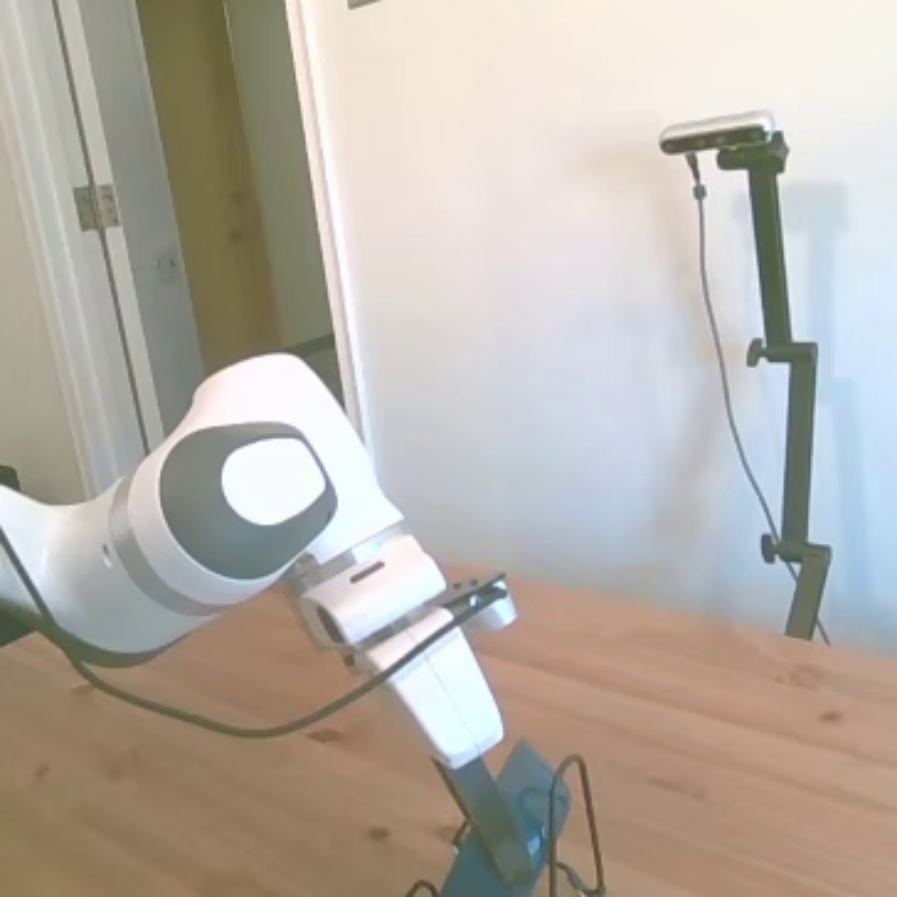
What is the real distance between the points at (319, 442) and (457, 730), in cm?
18.0
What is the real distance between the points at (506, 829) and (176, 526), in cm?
27.2
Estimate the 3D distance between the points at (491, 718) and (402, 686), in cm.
4.8
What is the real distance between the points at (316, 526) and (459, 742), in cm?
13.4
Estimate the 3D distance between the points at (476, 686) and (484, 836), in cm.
12.7
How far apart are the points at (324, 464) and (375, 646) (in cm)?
10.4
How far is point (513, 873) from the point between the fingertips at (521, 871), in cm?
1.1
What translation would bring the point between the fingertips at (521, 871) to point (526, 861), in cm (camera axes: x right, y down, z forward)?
0.2, -0.9, -0.7
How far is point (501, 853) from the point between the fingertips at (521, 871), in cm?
2.2
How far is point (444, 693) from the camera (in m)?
0.493
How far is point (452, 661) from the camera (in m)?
0.499
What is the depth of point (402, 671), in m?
0.496
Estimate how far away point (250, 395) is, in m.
0.556
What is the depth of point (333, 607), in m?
0.525
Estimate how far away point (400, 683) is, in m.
0.493
